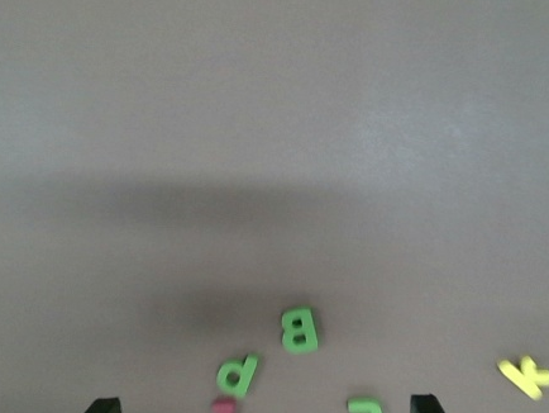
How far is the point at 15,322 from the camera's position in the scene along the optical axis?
37.8 centimetres

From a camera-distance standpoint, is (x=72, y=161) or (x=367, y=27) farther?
(x=72, y=161)

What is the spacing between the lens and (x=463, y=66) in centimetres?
32.7

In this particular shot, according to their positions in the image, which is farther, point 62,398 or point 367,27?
point 62,398

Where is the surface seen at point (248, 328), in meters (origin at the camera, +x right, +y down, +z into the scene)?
(-0.019, 0.090, 0.357)

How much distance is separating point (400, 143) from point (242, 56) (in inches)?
4.91

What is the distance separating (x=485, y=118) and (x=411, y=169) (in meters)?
0.060

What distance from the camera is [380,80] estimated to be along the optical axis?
334 millimetres

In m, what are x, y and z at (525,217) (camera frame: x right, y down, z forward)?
(0.174, 0.007, 0.329)

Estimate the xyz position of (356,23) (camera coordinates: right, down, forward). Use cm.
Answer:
(5.6, -12.4, 33.3)

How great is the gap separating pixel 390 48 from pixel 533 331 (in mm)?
221

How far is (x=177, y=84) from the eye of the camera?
35.0 cm

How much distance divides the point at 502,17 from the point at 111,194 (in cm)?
29.7

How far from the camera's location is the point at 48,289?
1.223 ft

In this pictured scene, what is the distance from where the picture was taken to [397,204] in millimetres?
338

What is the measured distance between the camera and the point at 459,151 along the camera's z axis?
331 mm

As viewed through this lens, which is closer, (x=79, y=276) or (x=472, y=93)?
(x=472, y=93)

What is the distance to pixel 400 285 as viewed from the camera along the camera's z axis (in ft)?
1.122

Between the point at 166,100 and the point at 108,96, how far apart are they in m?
0.043

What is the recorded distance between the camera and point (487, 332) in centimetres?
33.7

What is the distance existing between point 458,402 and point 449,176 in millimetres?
163
